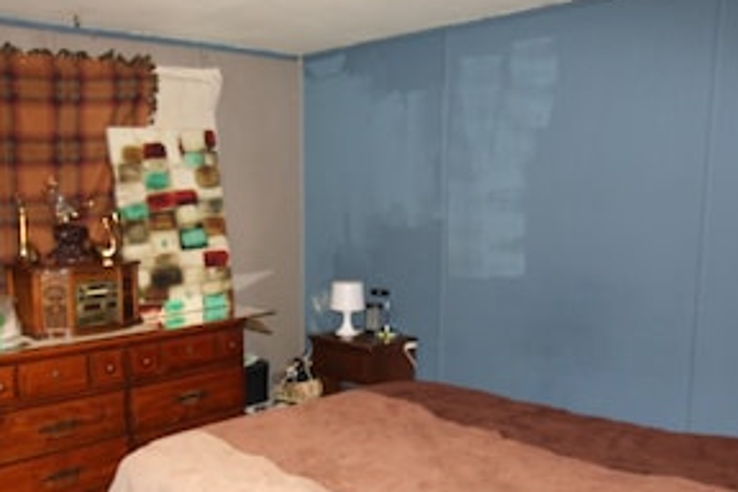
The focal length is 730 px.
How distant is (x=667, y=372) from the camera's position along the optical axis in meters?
3.80

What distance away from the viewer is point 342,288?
4.64 m

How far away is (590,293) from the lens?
4.03m

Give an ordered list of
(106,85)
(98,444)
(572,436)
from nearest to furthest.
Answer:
(572,436) → (98,444) → (106,85)

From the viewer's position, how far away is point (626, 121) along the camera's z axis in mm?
3908

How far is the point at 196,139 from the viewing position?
4529 mm

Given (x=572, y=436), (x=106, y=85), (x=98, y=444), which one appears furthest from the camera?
(x=106, y=85)

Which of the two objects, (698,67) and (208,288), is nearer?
(698,67)

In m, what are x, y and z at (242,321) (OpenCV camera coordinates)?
(-0.75, 0.45, 4.19)

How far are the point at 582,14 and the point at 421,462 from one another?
260cm

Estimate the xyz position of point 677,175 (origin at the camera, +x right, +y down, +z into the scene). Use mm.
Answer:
(1419, -305, 3763)

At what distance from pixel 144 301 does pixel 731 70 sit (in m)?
3.11

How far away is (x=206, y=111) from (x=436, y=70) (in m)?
1.42

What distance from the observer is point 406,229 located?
4769mm

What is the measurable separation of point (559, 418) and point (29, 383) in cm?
231

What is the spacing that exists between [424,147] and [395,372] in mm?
1387

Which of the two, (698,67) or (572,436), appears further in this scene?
(698,67)

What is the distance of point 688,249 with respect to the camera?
3727 millimetres

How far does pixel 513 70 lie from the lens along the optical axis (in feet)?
14.0

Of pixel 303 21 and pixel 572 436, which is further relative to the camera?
pixel 303 21

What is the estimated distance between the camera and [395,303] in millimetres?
4863

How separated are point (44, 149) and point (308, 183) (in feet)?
6.53

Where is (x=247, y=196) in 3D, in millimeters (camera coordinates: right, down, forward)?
(-844, -324, 4938)
